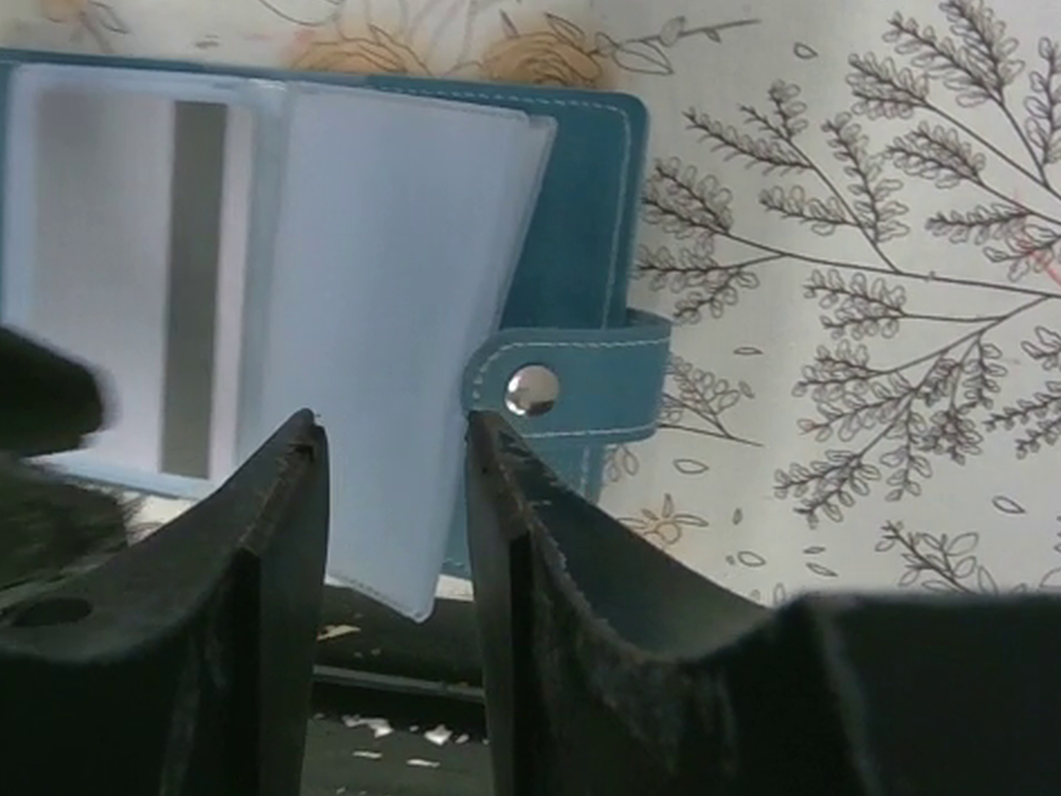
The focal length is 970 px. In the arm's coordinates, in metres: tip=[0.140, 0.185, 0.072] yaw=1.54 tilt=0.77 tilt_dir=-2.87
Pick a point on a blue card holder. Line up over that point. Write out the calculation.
Blue card holder: pixel (568, 359)
Where the gripper would land: (447, 391)
Offset right in the picture: about 0.022 m
Offset up in the picture: about 0.008 m
Picture right, in the arm's axes = (cos(yaw), sin(yaw)) = (cos(1.54), sin(1.54)) = (0.031, 1.000)
Picture up, in the arm's axes = (-sin(yaw), cos(yaw)) = (-1.000, 0.031)
Move = offset right * picture right + offset up * picture up = 0.022 * (0.031, 1.000) + 0.008 * (-1.000, 0.031) = (-0.007, 0.022) m
Goal = tip + move = (0.140, 0.185) + (-0.007, 0.022) = (0.133, 0.207) m
Distance to move = sqrt((-0.007)^2 + 0.022^2) = 0.023 m
Already lined up (within 0.02 m)? 0.023 >= 0.02, so no
